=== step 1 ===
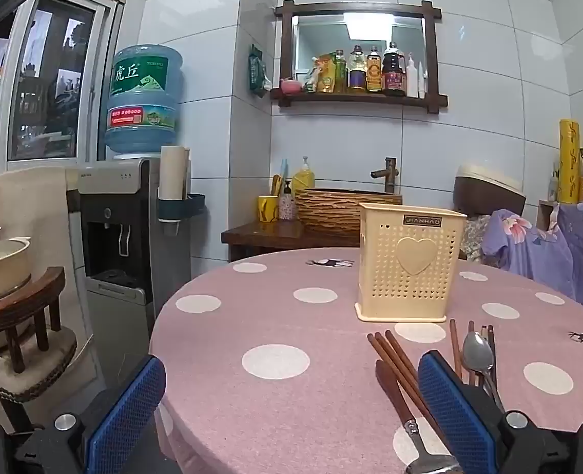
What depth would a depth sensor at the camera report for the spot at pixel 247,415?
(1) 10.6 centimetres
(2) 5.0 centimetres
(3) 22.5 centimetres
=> (3) 22.5 centimetres
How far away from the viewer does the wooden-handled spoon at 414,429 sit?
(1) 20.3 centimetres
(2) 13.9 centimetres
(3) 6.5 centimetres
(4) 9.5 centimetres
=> (1) 20.3 centimetres
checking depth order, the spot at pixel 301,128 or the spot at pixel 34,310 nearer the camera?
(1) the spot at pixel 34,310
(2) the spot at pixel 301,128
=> (1) the spot at pixel 34,310
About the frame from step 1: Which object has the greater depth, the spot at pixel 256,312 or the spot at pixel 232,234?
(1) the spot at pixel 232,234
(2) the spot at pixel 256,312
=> (1) the spot at pixel 232,234
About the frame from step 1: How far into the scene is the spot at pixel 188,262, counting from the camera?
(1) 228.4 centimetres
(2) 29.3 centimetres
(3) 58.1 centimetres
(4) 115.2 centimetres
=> (4) 115.2 centimetres
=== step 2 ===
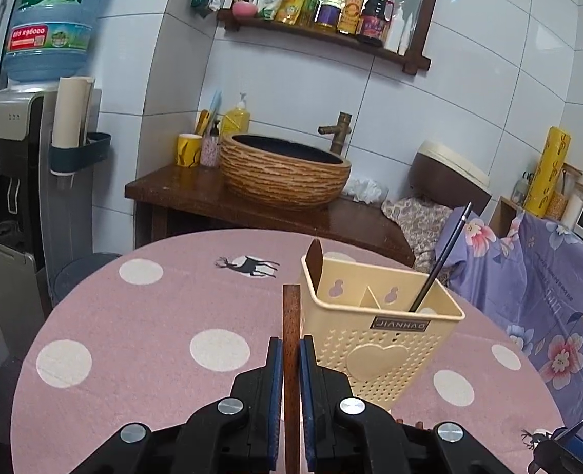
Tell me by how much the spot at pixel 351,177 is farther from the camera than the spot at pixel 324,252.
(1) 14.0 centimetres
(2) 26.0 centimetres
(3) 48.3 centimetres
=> (3) 48.3 centimetres
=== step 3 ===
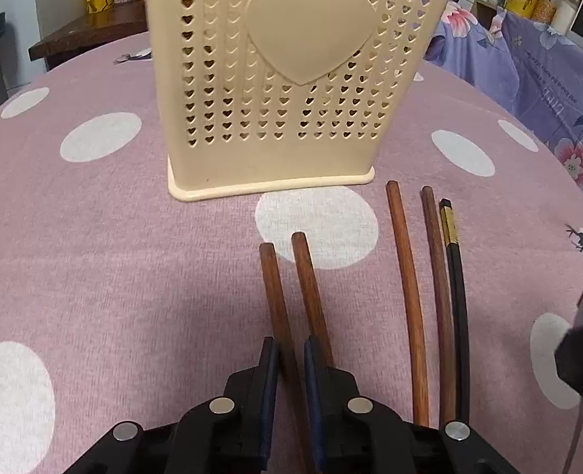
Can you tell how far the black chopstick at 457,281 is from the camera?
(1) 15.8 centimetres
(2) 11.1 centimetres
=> (1) 15.8 centimetres
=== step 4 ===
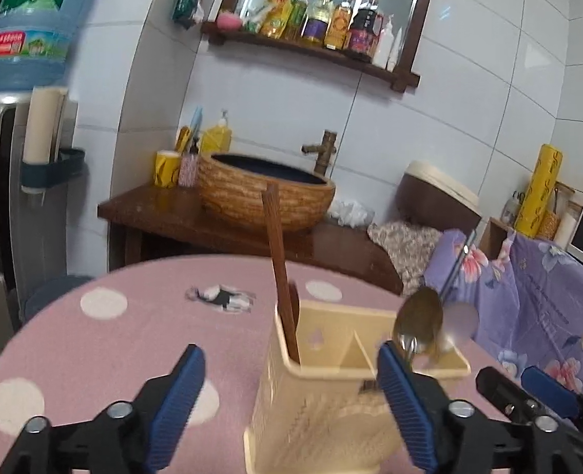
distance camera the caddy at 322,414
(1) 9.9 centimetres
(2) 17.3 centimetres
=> (2) 17.3 centimetres
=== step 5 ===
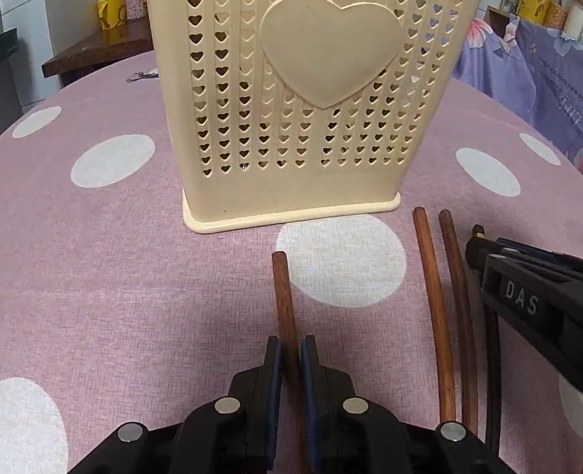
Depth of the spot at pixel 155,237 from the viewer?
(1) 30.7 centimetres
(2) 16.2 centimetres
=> (2) 16.2 centimetres
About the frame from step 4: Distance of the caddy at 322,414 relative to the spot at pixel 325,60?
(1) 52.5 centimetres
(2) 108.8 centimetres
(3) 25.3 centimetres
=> (2) 108.8 centimetres
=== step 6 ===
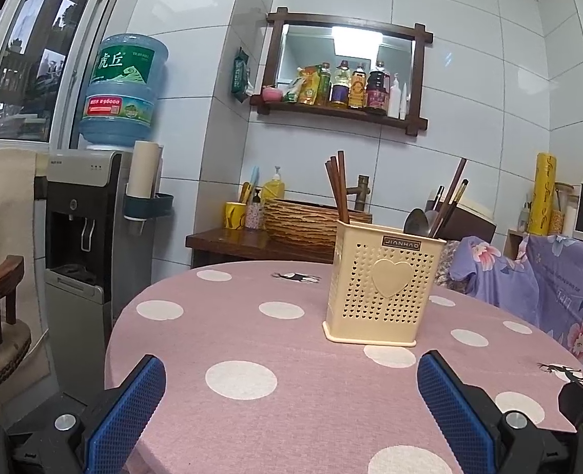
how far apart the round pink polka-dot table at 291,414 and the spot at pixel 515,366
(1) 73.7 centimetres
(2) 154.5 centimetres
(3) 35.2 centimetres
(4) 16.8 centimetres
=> (3) 35.2 centimetres
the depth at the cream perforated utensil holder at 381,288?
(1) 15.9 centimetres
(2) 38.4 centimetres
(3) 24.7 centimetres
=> (2) 38.4 centimetres
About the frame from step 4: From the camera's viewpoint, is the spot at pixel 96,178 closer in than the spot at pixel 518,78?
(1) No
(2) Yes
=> (2) Yes
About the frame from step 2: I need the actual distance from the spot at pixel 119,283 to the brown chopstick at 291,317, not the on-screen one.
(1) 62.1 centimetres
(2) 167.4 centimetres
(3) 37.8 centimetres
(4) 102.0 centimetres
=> (3) 37.8 centimetres
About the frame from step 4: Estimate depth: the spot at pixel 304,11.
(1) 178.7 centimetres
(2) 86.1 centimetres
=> (2) 86.1 centimetres
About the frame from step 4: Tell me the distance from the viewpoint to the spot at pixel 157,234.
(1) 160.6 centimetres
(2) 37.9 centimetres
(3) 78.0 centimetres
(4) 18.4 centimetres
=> (3) 78.0 centimetres
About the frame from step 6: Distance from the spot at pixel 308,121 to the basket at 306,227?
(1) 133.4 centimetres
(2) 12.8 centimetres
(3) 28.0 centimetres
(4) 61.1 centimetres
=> (4) 61.1 centimetres
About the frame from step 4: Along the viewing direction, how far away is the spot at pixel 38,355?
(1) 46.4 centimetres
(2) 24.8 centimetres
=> (2) 24.8 centimetres
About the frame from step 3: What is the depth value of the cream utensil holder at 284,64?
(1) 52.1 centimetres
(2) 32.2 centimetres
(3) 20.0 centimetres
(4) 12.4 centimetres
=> (4) 12.4 centimetres
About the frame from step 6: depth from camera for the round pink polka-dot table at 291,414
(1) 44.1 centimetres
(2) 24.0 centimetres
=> (2) 24.0 centimetres
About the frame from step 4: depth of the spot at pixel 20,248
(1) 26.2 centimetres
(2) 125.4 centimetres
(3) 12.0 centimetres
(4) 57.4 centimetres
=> (4) 57.4 centimetres
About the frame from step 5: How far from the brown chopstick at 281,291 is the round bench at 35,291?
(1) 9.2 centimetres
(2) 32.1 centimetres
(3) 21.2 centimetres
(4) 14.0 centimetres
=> (4) 14.0 centimetres
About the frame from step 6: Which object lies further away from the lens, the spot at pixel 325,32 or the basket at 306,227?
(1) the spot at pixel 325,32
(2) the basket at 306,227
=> (1) the spot at pixel 325,32
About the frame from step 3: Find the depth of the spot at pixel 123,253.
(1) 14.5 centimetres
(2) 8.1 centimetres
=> (1) 14.5 centimetres
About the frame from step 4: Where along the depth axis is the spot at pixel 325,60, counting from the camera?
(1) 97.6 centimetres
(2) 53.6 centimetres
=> (1) 97.6 centimetres
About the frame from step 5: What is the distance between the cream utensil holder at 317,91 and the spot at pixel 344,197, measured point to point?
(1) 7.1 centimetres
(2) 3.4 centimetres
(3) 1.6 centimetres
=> (1) 7.1 centimetres
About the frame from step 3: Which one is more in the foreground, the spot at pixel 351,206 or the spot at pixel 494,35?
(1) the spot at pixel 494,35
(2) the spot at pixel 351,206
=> (2) the spot at pixel 351,206
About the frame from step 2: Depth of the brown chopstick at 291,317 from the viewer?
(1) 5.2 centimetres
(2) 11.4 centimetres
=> (2) 11.4 centimetres
